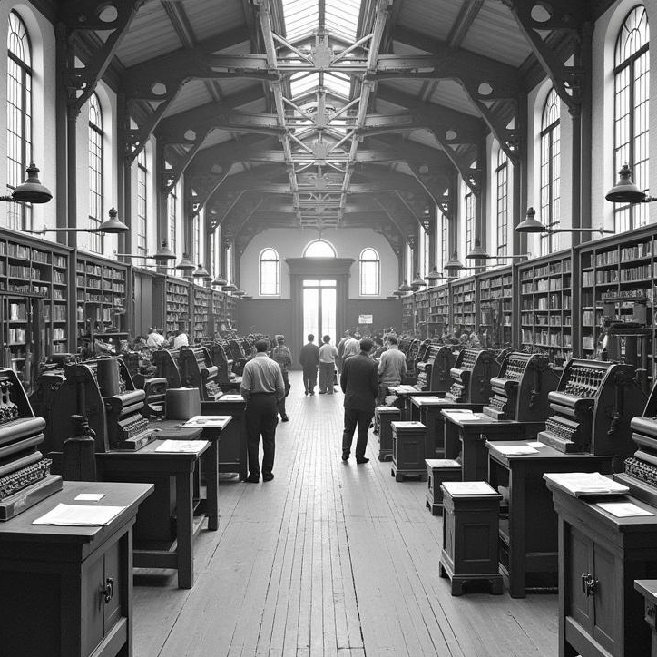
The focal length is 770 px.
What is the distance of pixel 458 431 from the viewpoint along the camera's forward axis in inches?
249

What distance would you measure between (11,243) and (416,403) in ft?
15.5

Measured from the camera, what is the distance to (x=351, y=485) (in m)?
7.51

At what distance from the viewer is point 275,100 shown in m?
14.8

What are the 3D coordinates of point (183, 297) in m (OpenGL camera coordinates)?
(-3.50, 0.76, -18.64)

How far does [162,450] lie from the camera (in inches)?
173

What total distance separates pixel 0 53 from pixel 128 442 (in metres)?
5.82

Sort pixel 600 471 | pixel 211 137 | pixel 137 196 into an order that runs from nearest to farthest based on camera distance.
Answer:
1. pixel 600 471
2. pixel 137 196
3. pixel 211 137

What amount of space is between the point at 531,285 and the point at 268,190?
12595 mm

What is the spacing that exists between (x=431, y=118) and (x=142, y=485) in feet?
45.2

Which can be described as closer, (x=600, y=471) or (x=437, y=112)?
(x=600, y=471)

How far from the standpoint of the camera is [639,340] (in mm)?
8075

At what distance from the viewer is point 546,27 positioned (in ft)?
32.5

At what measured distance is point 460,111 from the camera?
52.3 ft

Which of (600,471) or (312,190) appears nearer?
(600,471)

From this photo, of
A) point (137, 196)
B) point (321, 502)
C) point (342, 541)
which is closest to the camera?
point (342, 541)

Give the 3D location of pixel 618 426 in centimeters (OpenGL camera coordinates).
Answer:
(148, -50, -397)

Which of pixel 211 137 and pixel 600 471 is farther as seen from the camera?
pixel 211 137

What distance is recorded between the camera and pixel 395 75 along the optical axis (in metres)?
12.7

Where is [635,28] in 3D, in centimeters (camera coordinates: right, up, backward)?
(358, 350, -894)

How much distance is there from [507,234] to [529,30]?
195 inches

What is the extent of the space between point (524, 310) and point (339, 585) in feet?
29.4

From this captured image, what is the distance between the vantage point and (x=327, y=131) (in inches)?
722
